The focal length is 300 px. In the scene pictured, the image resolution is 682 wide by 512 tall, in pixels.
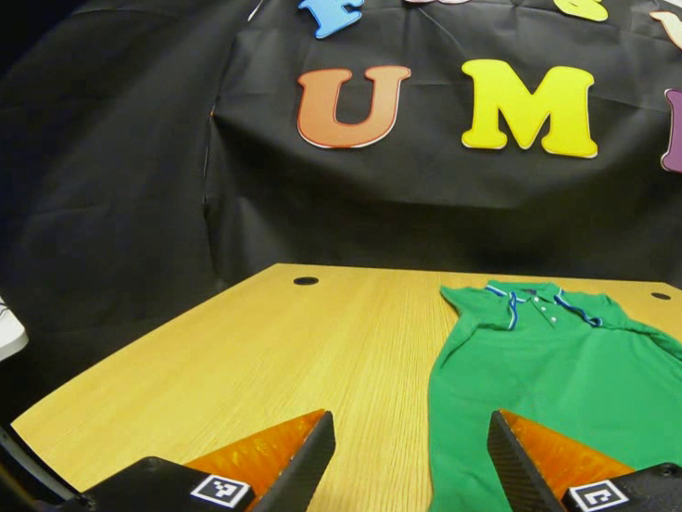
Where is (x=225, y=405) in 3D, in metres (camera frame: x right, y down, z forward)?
(-0.124, 0.160, 0.245)

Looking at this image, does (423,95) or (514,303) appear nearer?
(514,303)

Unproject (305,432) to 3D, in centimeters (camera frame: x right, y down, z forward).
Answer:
(-2.0, 8.3, 10.5)

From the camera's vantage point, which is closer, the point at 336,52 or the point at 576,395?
the point at 576,395

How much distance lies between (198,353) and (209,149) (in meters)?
0.706

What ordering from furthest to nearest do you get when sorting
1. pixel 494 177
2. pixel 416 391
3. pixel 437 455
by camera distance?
pixel 494 177 → pixel 416 391 → pixel 437 455

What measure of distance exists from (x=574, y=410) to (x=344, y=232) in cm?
65.7

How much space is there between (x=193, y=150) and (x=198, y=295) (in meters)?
0.488

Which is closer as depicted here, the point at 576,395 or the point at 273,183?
the point at 576,395

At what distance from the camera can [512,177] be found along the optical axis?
59.1 cm

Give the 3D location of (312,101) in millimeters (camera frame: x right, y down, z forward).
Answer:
(-99, -459, 692)

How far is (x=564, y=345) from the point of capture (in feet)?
0.957

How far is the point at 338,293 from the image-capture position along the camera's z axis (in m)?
0.559

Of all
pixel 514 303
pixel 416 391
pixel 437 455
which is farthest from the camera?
pixel 514 303

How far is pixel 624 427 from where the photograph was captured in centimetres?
12.9

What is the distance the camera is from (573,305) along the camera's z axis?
0.397 m

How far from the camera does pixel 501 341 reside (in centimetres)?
33.5

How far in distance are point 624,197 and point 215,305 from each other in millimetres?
1007

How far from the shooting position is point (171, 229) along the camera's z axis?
75.7 cm

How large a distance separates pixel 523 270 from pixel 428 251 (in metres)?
0.251

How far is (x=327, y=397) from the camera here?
260mm

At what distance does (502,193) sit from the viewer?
0.606m

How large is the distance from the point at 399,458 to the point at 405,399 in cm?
7.8
